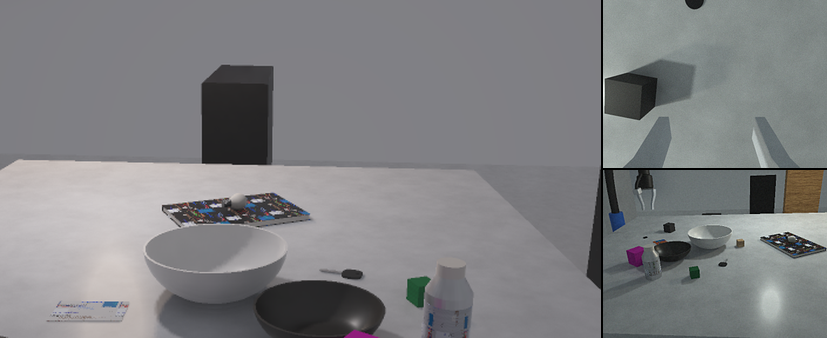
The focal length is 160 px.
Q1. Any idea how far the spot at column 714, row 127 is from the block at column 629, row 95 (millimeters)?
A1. Around 110 mm, point to point.

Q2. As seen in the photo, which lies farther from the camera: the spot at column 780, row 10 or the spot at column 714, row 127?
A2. Farther: the spot at column 714, row 127

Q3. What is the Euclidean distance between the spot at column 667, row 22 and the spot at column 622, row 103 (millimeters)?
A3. Close to 102 mm.

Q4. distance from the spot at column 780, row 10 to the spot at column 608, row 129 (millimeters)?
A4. About 270 mm.

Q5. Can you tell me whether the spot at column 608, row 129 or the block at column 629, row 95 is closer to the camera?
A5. The block at column 629, row 95 is nearer the lens.

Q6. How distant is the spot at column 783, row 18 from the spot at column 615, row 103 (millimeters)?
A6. About 204 mm apart.

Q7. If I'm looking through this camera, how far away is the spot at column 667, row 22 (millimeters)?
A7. About 183 mm from the camera.

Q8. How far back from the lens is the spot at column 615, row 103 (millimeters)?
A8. Around 167 mm.

